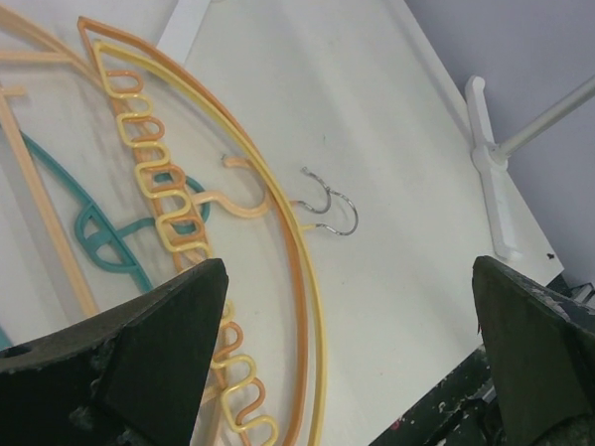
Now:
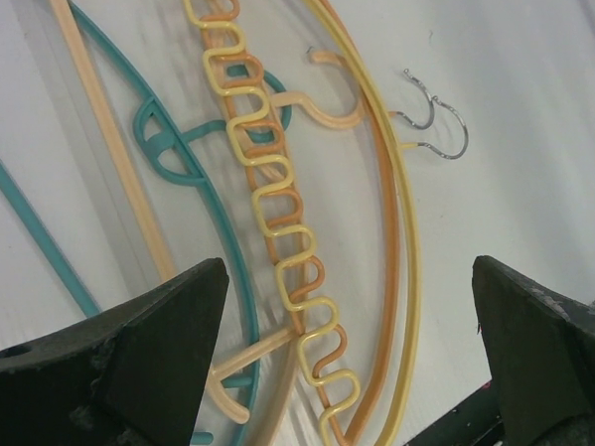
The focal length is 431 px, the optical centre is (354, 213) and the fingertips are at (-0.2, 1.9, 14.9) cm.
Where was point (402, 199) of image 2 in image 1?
[305, 270]
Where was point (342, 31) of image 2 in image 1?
[245, 139]
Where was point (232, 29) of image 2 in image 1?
[159, 146]
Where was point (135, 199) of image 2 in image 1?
[78, 286]
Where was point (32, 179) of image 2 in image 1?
out of view
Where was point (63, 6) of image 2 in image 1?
[15, 136]
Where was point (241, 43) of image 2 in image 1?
[166, 156]
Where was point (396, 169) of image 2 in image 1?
[298, 246]
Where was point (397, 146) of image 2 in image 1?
[298, 226]
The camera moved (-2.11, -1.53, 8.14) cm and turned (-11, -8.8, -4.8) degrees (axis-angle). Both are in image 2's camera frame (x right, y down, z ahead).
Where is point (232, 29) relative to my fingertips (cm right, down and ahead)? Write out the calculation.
Same point in image 1: (159, 146)
Lens distortion: small, but the parallax is too slight for a reliable depth
Estimated depth ≈ 28.7 cm
Right of the camera = (x − centre x) × depth ÷ focal length = (232 − 354) × 28.7 ÷ 431 = -8.1 cm
Down from the camera = (y − centre y) × depth ÷ focal length = (29 − 213) × 28.7 ÷ 431 = -12.3 cm
Offset = (right, down, depth) − fingertips = (-8.1, -12.3, 28.7) − (-0.2, 1.9, 14.9) = (-7.9, -14.2, 13.8) cm
Is that point where the fingertips would close? no
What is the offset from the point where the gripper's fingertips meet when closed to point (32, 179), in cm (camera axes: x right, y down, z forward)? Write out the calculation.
Same point in image 1: out of view, so can't triangulate
Estimated depth ≈ 23.7 cm
Right of the camera ≈ -18.0 cm
Down from the camera ≈ -1.9 cm
Offset = (right, down, depth) − fingertips = (-18.0, -1.9, 23.7) − (-0.2, 1.9, 14.9) = (-17.8, -3.8, 8.8) cm
Is that point where the fingertips would close? no
